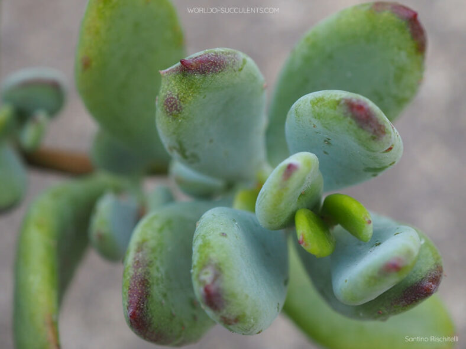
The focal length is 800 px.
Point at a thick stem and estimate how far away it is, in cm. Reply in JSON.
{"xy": [60, 160], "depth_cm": 14.6}
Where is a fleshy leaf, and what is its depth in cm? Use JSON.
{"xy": [395, 294], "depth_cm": 8.7}
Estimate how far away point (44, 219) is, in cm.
12.1
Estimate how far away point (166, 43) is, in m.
0.109
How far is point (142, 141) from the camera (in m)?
0.122
